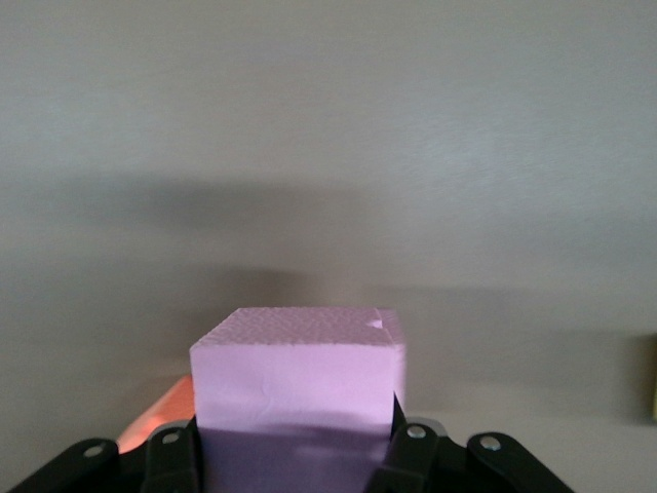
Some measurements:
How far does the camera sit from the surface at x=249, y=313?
~6.3 inches.

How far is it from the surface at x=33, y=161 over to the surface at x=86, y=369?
~5.8 inches.

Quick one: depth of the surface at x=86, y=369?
~11.1 inches.

